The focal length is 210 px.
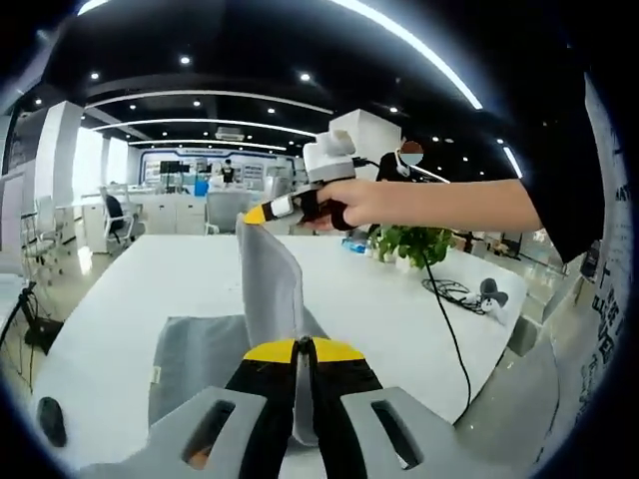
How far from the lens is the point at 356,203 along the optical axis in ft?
0.841

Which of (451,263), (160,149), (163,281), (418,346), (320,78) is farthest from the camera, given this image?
(160,149)

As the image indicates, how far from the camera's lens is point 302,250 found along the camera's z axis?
1010 mm

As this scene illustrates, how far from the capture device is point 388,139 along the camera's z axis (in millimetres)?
3438

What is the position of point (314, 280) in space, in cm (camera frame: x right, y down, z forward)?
(0.4, 12.6, 71.3)

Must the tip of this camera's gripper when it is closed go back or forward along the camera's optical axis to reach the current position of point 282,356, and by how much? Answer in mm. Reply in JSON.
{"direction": "back", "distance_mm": 38}

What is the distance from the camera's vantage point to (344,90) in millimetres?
2835

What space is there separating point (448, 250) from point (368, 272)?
112.5cm

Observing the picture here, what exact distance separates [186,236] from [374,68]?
303.4 cm

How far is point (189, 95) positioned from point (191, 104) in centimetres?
43.6

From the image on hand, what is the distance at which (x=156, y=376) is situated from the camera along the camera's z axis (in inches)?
8.88

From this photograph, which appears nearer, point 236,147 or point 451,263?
point 451,263

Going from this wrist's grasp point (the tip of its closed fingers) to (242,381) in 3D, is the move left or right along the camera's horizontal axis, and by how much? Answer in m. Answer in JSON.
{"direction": "left", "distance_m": 0.025}

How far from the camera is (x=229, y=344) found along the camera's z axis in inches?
14.12

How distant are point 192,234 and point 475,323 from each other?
2.826 meters

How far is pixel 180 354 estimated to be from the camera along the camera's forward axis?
29.4cm

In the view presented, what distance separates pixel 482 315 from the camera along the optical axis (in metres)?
0.541

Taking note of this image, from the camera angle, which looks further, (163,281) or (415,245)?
(415,245)

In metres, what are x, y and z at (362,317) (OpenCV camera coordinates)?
(0.132, 0.196, 0.525)

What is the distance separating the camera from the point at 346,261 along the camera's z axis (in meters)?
0.946

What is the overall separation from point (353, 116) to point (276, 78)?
1.536 m

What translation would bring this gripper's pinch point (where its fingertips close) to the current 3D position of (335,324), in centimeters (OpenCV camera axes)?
(5.8, 14.5, 35.8)

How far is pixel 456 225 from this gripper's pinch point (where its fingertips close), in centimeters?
19.9

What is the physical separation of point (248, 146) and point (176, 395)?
611.8 cm

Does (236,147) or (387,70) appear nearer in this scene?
(387,70)

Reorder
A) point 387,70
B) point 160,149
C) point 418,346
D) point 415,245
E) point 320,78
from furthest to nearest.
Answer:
point 160,149
point 320,78
point 387,70
point 415,245
point 418,346

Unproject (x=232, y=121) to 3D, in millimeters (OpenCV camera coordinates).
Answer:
(-2043, -3102, 4434)
